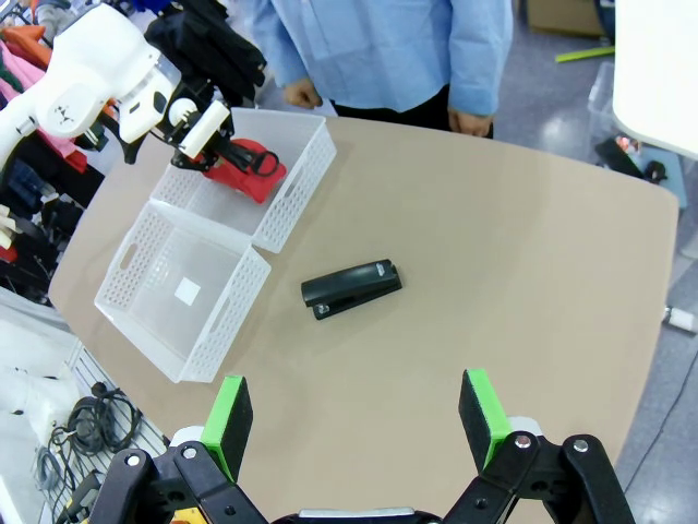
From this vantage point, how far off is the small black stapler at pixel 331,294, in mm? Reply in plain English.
Measured from the camera, the small black stapler at pixel 331,294 is 464 mm away.
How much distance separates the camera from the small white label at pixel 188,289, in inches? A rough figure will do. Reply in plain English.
From the lens, the small white label at pixel 188,289 is about 24 in away.
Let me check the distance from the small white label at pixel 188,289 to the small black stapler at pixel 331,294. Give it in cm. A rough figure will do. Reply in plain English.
The direct distance between the small white label at pixel 188,289 and the small black stapler at pixel 331,294 works out to 29 cm.
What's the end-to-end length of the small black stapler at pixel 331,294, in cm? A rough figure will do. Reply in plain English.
From one end to the other, the small black stapler at pixel 331,294 is roughly 11 cm.
